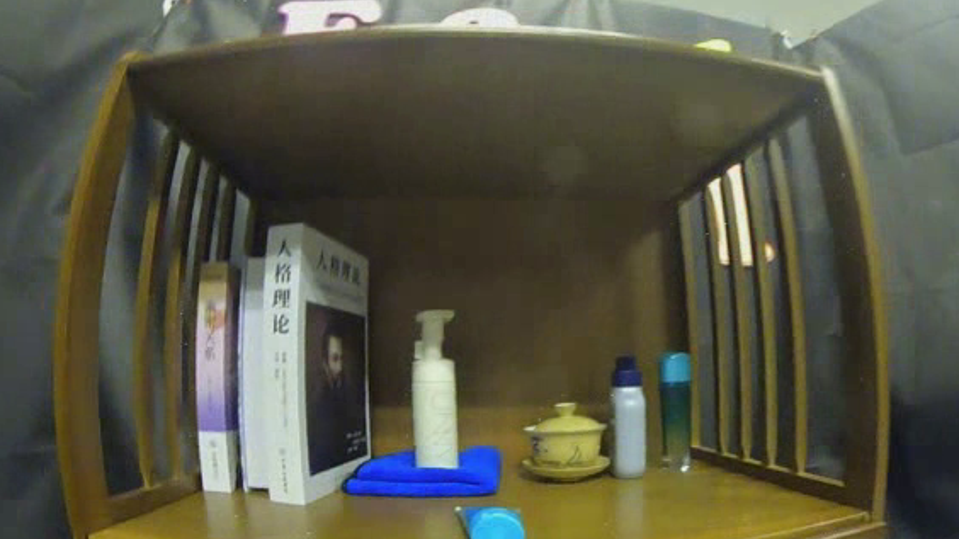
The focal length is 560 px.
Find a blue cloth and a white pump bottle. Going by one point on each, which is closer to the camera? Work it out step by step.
Blue cloth: pixel (390, 478), depth ~ 47.2 cm
White pump bottle: pixel (434, 371), depth ~ 53.6 cm
Compare the depths: 47.2 < 53.6
Closer: blue cloth
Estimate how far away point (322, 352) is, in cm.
48.1
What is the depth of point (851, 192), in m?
0.35
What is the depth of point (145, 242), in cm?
37.8
